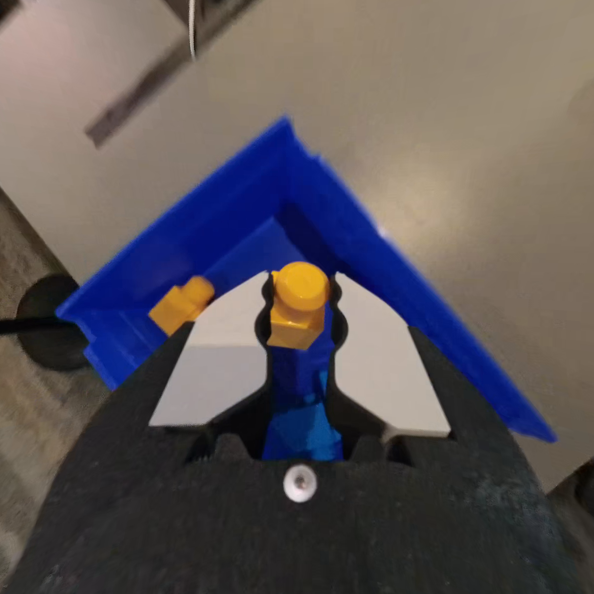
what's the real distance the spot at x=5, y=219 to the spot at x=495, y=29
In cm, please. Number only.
160.0
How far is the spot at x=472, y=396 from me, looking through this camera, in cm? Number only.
6.9
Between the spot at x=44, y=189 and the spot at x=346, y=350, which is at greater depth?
spot at x=44, y=189
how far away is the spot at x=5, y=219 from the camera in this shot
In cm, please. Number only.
110.9
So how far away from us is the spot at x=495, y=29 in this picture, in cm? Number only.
27.2
